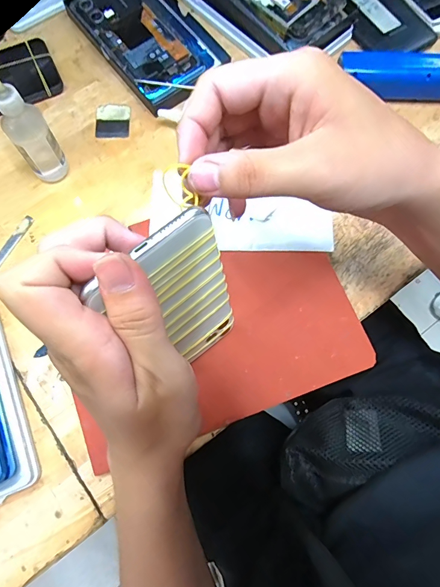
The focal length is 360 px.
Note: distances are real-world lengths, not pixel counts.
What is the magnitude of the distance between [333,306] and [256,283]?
0.070 m

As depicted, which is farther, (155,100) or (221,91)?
(155,100)

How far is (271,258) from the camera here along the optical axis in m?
0.332

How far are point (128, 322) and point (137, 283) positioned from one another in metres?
0.017

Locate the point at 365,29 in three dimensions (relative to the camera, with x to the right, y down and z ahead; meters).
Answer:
(0.161, -0.291, 0.425)

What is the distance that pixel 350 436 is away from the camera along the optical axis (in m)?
0.348

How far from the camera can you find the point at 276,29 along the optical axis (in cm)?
39.2

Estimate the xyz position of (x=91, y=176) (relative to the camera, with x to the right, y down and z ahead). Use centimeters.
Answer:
(-13.0, -11.6, 36.4)

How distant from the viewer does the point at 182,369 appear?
16.8 cm

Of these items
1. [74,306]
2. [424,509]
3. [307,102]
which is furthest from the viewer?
[424,509]

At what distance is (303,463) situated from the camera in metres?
0.357

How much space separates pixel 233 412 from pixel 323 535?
13.6 centimetres

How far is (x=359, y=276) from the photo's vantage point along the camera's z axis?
1.111ft

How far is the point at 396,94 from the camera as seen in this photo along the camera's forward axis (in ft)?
1.286

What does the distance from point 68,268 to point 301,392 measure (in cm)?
21.6

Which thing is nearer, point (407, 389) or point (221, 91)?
point (221, 91)

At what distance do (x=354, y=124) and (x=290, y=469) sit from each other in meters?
0.303

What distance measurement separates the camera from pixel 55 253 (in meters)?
0.154

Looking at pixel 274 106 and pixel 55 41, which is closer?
pixel 274 106

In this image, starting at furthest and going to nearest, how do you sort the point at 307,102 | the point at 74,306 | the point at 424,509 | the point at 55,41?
the point at 55,41, the point at 424,509, the point at 307,102, the point at 74,306

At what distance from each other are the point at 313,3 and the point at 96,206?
0.308 m

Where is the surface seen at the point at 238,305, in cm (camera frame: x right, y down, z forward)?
(1.6, 1.2, 31.6)

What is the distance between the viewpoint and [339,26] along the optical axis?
41.1cm
